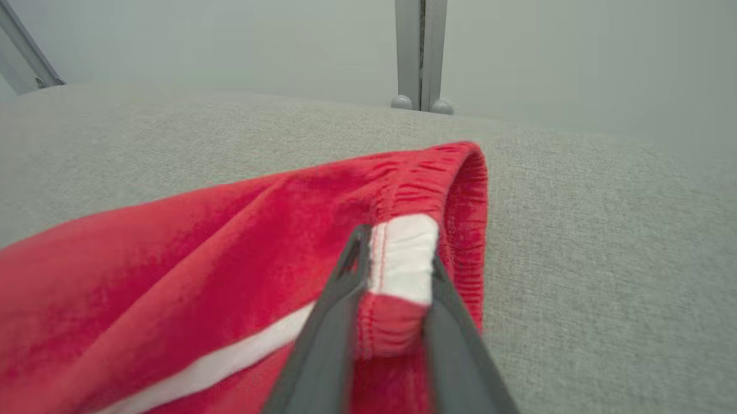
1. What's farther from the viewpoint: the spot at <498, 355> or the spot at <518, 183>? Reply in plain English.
The spot at <518, 183> sits farther back.
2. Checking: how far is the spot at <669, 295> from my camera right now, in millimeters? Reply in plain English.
I'd estimate 127 mm.
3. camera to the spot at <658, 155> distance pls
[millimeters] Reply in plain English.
It's about 203 mm away.
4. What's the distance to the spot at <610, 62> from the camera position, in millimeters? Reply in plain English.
417 mm or so.
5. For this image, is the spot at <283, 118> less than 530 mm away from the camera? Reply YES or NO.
YES
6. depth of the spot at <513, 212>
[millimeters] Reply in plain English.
That's 166 mm.
